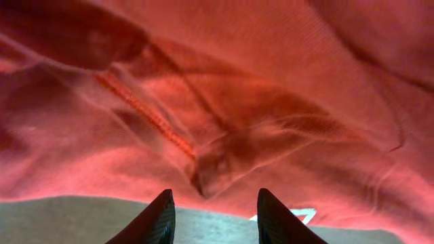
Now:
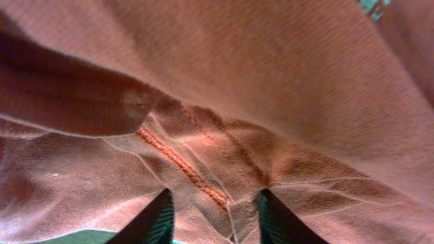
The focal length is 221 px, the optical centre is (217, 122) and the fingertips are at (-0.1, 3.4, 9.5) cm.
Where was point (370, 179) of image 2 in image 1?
[315, 116]
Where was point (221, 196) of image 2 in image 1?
[188, 144]
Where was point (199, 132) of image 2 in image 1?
[160, 79]
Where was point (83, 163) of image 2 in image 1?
[59, 118]
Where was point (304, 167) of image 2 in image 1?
[258, 109]
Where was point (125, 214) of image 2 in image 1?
[99, 173]
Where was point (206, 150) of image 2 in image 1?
[169, 97]
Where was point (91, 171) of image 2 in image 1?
[66, 127]
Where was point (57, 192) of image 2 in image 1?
[34, 147]
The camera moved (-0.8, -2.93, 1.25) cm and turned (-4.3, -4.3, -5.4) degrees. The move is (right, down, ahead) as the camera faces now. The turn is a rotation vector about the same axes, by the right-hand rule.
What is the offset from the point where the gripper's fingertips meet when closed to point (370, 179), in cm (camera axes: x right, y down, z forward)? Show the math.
Same point in image 1: (315, 116)
Lens distortion: small
Without the rotation = (315, 116) rotated by (4.3, 4.3, 5.4) degrees = (337, 109)
Shift in y = 109 − 179 = -70 px
Pixels from centre = 109 − 122 = -13 px
Depth = (focal length × move down − pixels from centre × move ahead) ÷ shift = (221 × (-2.93) − (-13) × 1.25) ÷ (-70) = (-647.53 − (-16.25)) ÷ (-70) = -631.28 ÷ (-70) = 9.0 cm
Right of the camera = (x − centre x) × depth ÷ focal length = (370 − 217) × 9.0 ÷ 221 = 6.2 cm
Down from the camera = (y − centre y) × depth ÷ focal length = (179 − 122) × 9.0 ÷ 221 = 2.3 cm
Offset = (right, down, depth) − fingertips = (6.2, 2.3, 9.0) − (-0.1, 3.4, 9.5) = (6.3, -1.1, -0.5) cm
Would closing now pinch that exact spot? no
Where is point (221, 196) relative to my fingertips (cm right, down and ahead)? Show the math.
Same point in image 1: (188, 144)
Lens distortion: small
Without the rotation = (188, 144) rotated by (4.3, 4.3, 5.4) degrees = (204, 125)
Shift in y = 125 − 196 = -71 px
Pixels from centre = 125 − 122 = 3 px
Depth = (focal length × move down − pixels from centre × move ahead) ÷ shift = (221 × (-2.93) − 3 × 1.25) ÷ (-71) = (-647.53 − 3.75) ÷ (-71) = -651.28 ÷ (-71) = 9.2 cm
Right of the camera = (x − centre x) × depth ÷ focal length = (221 − 217) × 9.2 ÷ 221 = 0.2 cm
Down from the camera = (y − centre y) × depth ÷ focal length = (196 − 122) × 9.2 ÷ 221 = 3.1 cm
Offset = (right, down, depth) − fingertips = (0.2, 3.1, 9.2) − (-0.1, 3.4, 9.5) = (0.3, -0.3, -0.3) cm
Would closing now pinch that exact spot? yes
